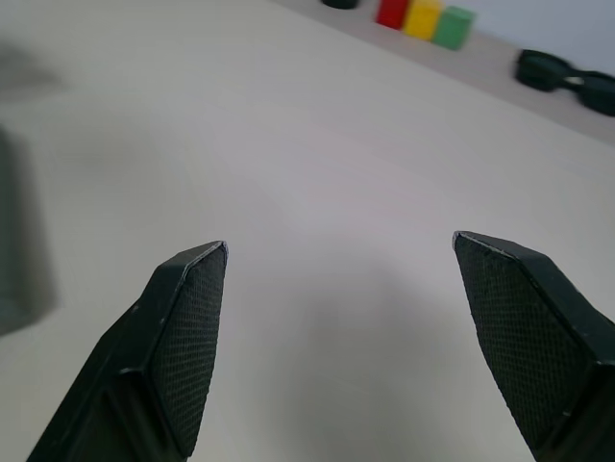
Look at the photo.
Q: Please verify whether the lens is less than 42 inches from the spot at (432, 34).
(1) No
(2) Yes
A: 2
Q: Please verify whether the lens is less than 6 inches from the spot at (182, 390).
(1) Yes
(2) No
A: 1
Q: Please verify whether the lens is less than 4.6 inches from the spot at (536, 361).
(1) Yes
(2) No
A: 1
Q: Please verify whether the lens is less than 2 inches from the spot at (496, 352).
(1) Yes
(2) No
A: 2
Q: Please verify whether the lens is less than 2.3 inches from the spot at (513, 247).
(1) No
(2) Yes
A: 1
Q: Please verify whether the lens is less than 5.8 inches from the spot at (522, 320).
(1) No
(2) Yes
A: 2
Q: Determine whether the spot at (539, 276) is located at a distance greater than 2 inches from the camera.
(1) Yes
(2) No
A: 1
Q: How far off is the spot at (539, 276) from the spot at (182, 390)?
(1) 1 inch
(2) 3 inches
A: 2
